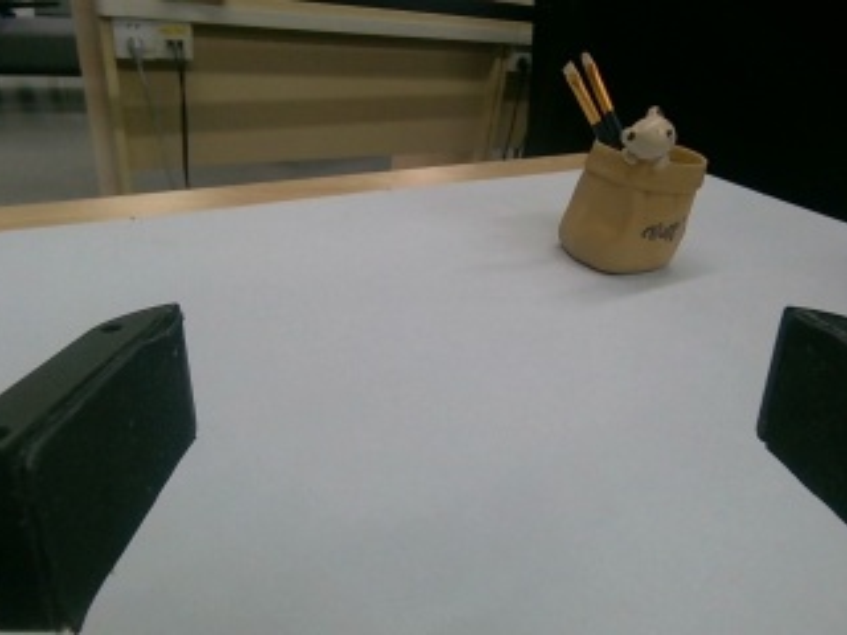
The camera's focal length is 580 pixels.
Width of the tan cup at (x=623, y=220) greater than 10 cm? Nope
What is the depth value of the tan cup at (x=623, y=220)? Approx. 37.0 cm
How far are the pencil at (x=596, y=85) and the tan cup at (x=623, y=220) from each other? Approx. 8.9 cm
